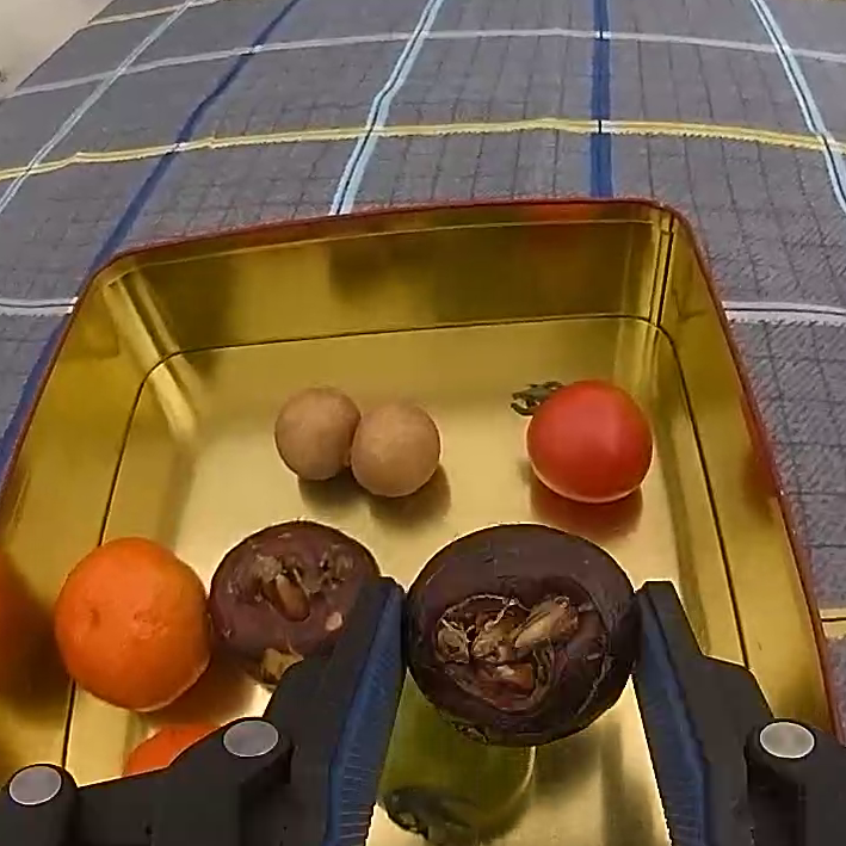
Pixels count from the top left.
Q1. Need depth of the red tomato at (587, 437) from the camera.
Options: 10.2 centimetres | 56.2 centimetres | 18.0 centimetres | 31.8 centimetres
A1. 18.0 centimetres

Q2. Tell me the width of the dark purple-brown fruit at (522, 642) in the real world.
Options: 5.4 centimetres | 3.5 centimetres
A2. 3.5 centimetres

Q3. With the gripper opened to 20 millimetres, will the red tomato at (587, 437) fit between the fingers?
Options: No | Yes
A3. No

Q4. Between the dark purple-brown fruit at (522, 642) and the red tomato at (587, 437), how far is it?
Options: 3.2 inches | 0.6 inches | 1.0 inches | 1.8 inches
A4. 3.2 inches

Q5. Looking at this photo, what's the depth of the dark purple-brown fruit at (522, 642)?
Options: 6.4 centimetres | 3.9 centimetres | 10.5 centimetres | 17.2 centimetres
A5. 10.5 centimetres

